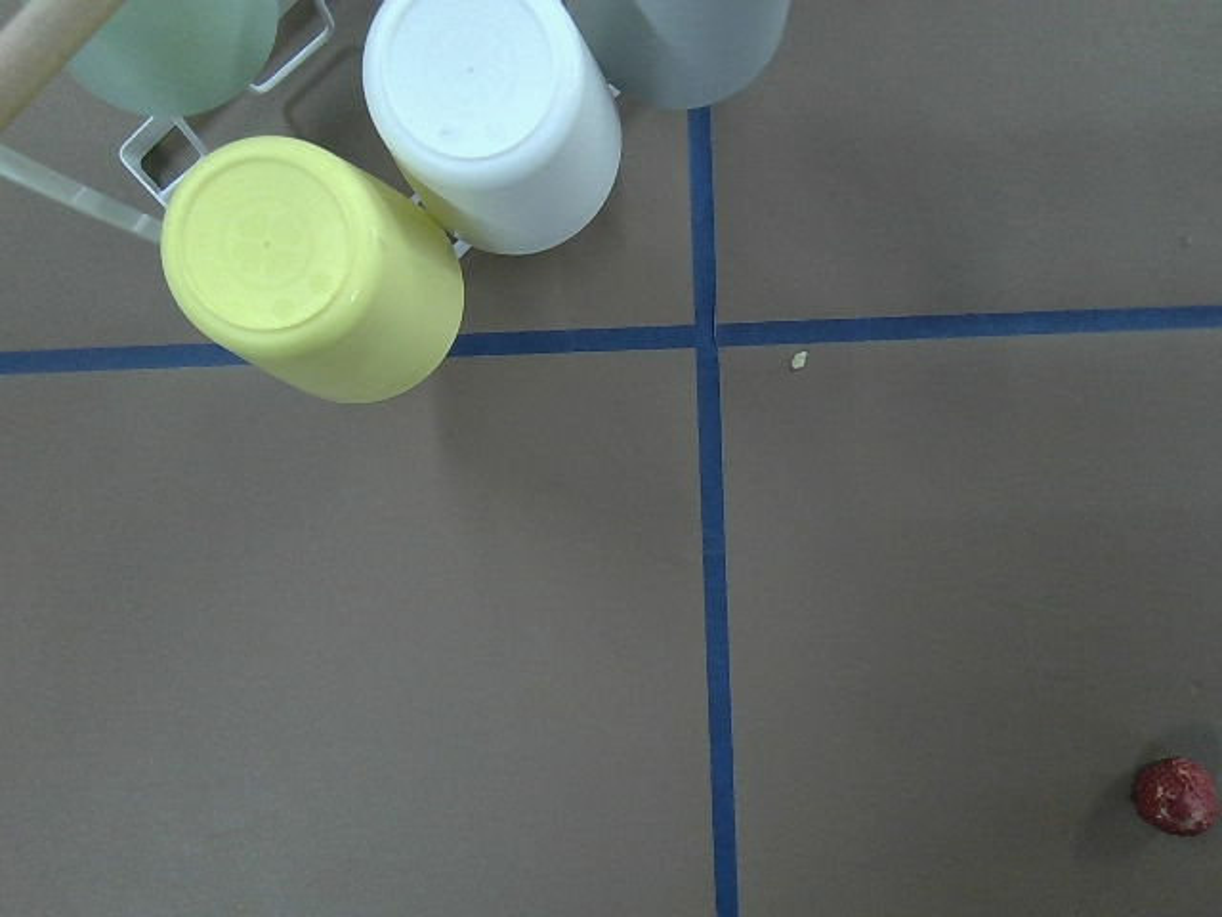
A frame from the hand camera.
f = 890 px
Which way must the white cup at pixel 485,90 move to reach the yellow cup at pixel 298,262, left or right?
Left.
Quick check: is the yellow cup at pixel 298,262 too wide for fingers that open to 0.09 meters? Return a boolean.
False
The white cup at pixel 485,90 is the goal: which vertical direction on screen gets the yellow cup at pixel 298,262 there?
Up.
